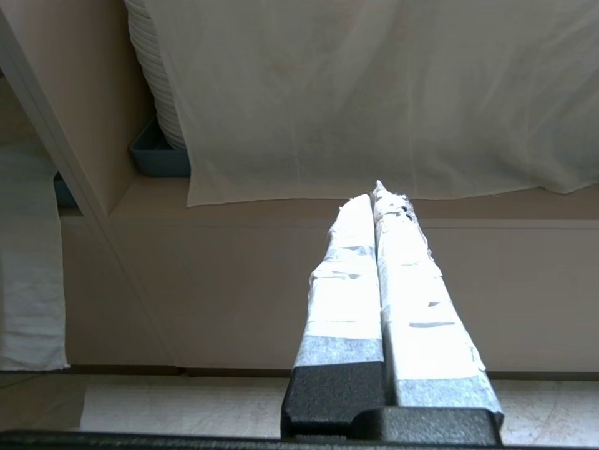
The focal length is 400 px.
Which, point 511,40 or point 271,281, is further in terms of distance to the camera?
point 271,281

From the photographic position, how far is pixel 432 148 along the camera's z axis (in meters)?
0.474

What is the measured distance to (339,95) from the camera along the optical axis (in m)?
0.467

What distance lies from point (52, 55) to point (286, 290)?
37.2cm

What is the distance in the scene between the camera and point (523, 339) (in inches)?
23.28

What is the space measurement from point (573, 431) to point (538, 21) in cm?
62.7

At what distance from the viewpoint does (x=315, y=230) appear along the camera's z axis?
0.490 m

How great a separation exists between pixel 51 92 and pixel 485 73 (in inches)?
17.74

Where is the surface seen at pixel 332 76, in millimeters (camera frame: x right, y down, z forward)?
(38, -168, 455)

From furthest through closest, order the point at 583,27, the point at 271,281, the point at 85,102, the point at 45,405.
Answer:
the point at 45,405 → the point at 271,281 → the point at 85,102 → the point at 583,27

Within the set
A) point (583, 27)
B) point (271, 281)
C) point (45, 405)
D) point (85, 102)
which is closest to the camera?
point (583, 27)

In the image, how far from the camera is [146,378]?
0.784 m

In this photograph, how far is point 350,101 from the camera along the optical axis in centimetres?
46.8

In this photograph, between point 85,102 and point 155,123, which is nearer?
point 85,102

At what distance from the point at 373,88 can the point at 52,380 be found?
0.799m

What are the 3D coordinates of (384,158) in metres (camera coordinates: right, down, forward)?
(0.105, -0.082, 0.490)

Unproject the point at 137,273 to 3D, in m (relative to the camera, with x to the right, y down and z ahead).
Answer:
(-0.219, 0.066, 0.569)

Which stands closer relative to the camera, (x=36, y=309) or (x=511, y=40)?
(x=511, y=40)

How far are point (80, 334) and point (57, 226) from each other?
244 millimetres

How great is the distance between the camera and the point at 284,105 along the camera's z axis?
0.480 meters

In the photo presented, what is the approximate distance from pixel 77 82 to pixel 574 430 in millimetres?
862

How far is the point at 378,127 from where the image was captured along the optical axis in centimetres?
47.5

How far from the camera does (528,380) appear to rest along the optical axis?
67.2cm
